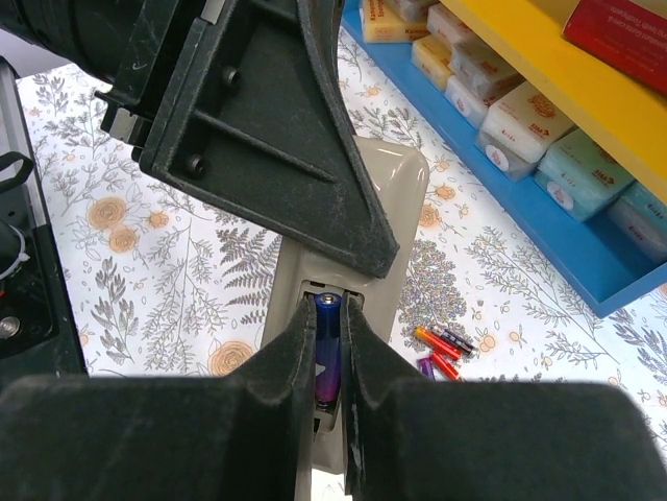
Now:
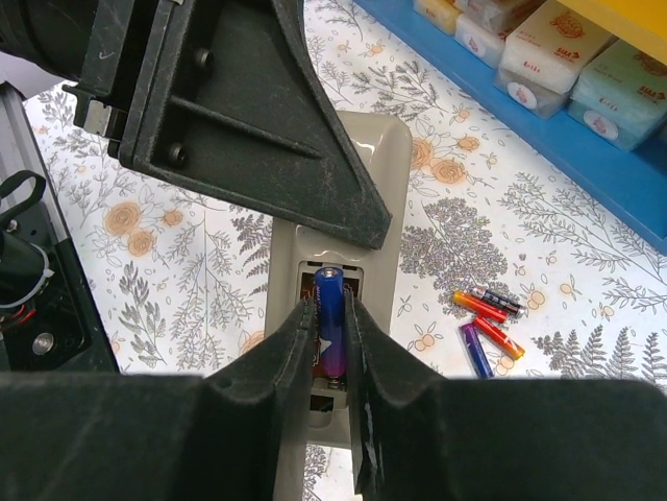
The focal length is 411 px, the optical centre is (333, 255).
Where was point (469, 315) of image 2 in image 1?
[427, 350]
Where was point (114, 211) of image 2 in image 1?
[99, 204]
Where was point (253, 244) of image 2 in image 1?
[235, 257]
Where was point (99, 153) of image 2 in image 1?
[91, 145]
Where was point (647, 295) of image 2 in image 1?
[581, 351]
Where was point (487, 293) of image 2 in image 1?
[445, 332]
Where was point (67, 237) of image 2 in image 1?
[46, 223]
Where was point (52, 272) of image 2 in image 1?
[28, 257]
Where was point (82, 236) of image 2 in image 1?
[63, 224]
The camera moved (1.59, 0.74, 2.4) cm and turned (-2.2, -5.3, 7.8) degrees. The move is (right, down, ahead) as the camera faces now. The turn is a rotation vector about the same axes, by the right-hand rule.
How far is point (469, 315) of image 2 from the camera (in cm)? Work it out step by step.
In image 1: (427, 350)
Lens distortion: small
With the camera's turn undone = (427, 350) rotated by (2.2, 5.3, -7.8) degrees = (478, 319)
Shift in x = 478 - 469 = 9 px, too small to triangulate
Depth: about 33.1 cm
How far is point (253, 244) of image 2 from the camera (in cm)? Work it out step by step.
In image 1: (235, 257)
Lens distortion: small
With the camera's turn undone = (235, 257) rotated by (2.2, 5.3, -7.8) degrees = (274, 252)
Shift in x = 274 - 253 = 21 px
Pixels from centre = 274 - 333 = -59 px
Depth = (focal length * move right - pixels from centre * move ahead) / shift = (411 * 1.59 - (-59) * 2.4) / 21 = (653.49 - (-141.6)) / 21 = 795.09 / 21 = 37.9 cm
